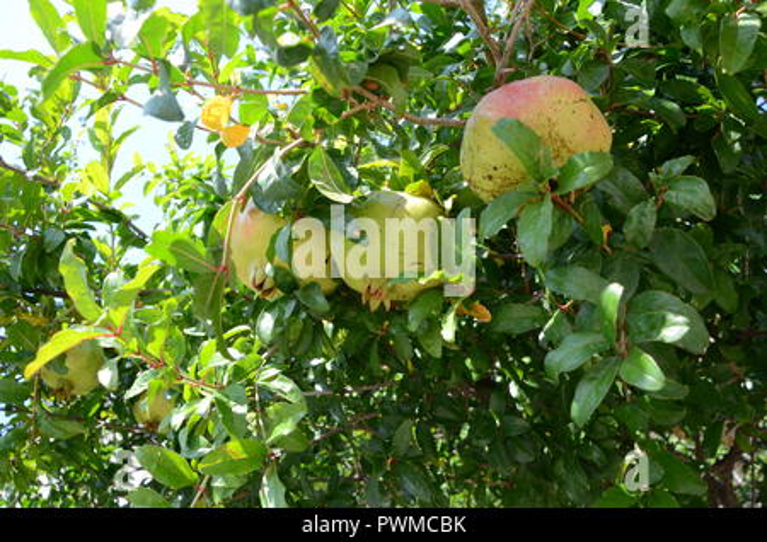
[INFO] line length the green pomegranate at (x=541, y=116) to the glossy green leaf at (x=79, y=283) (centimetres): 32.4
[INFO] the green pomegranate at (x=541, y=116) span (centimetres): 9.3
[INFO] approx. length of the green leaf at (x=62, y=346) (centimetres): 5.9
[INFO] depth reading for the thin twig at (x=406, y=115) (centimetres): 77.7
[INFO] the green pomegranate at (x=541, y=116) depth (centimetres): 75.3
